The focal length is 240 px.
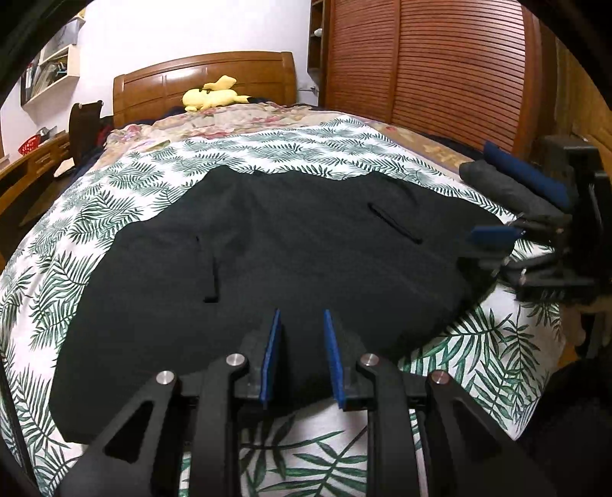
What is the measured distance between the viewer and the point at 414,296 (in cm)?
16.3

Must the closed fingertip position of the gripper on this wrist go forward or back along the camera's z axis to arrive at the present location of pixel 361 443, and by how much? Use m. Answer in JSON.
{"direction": "back", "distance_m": 0.028}

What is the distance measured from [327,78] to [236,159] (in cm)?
135.0

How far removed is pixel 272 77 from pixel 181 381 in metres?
2.007

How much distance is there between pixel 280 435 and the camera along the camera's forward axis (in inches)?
4.22

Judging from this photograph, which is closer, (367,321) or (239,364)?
(239,364)

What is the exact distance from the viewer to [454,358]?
0.141 m

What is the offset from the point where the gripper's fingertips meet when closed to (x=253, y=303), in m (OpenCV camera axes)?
(-0.033, -0.003, 0.019)

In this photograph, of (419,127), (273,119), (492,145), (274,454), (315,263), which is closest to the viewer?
(274,454)

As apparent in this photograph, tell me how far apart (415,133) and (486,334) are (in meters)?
0.794

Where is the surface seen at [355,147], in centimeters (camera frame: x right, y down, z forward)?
(14.6, -30.7, 61.3)

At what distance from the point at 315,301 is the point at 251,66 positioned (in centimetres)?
193.3

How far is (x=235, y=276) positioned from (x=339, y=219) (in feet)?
0.443

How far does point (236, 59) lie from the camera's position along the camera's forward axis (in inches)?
49.79

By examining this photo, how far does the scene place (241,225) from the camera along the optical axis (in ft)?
0.737

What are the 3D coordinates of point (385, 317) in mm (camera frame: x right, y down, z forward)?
(55, 43, 149)

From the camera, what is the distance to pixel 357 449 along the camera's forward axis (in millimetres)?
100

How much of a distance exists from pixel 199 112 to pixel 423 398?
161.6 cm

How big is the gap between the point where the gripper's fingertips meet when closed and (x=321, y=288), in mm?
39

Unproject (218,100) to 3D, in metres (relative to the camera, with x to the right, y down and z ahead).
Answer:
(-0.566, -1.015, 1.235)

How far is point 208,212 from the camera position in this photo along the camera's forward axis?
24.0 cm

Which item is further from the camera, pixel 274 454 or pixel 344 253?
pixel 344 253

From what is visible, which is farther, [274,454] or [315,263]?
[315,263]

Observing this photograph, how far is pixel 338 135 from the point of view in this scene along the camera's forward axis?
2.390 feet

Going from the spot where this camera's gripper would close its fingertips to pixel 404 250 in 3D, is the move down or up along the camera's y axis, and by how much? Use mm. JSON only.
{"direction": "up", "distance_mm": 38}

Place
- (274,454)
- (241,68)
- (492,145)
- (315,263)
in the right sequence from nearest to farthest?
1. (274,454)
2. (315,263)
3. (492,145)
4. (241,68)

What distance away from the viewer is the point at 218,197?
25.7 cm
